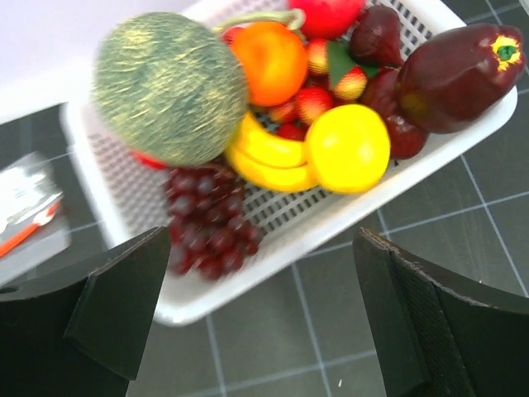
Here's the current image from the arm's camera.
Input: Would a gripper nudging the glossy yellow toy lemon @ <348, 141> straight to the image's vertical midline push it left or right?
Output: left
Input: Suppose a fan blew on the white perforated basket @ <124, 192> from the side that faces away from the centre of the picture. Which way would it get pushed, right or left?
Output: right
Input: Swinging the camera to the right, is the glossy yellow toy lemon lost from view earlier or later than the middle of the current shot?
Output: later
